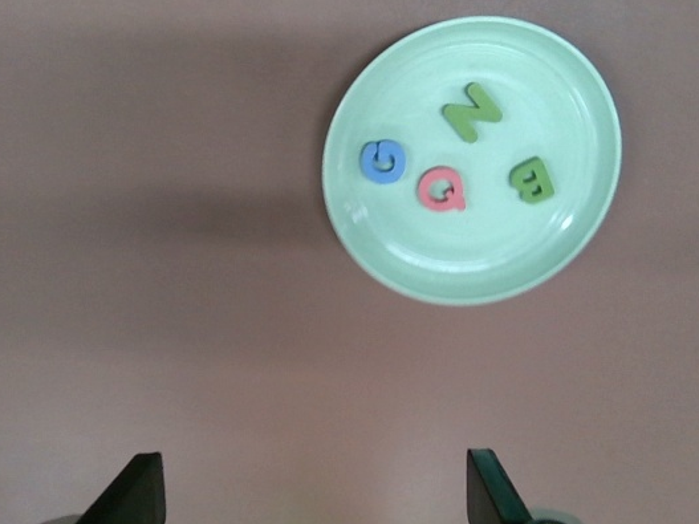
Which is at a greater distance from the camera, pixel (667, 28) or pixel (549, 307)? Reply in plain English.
Pixel (549, 307) is further.
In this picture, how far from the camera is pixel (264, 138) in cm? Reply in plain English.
The depth is 36.9 centimetres.
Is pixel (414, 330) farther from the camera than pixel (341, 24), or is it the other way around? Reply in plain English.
Pixel (414, 330) is deeper.
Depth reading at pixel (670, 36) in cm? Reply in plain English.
Estimated at 32.3 centimetres.
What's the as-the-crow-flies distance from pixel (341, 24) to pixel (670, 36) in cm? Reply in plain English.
20.8 centimetres
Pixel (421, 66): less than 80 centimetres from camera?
yep
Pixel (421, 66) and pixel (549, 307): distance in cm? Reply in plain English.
They're about 21.4 centimetres apart.
